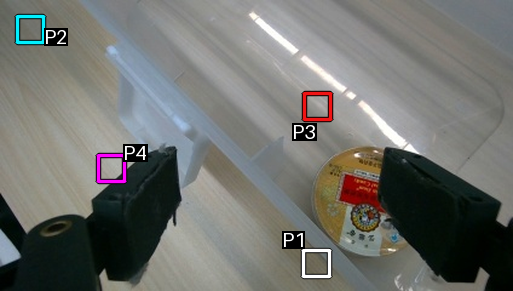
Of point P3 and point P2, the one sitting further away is point P2.
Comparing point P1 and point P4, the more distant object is point P4.
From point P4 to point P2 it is 17 centimeters.
